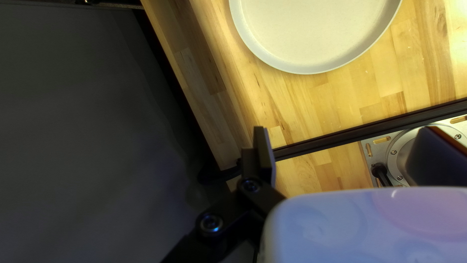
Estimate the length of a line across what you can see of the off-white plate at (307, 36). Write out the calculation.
Actual span ≈ 21.3 cm
Edge pixels: (241, 37), (379, 37)
Span in pixels = 379 − 241 = 138 px
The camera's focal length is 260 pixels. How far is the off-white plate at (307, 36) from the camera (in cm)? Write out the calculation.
Distance from the camera = focal length × actual span / span in pixels = 260 × 21.3 / 138 = 40.1 cm
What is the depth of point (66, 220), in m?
0.34
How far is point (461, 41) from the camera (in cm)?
38.1
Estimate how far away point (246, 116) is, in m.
0.50
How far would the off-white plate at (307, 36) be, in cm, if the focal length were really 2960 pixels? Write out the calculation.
Distance from the camera = focal length × actual span / span in pixels = 2960 × 21.3 / 138 = 456.9 cm
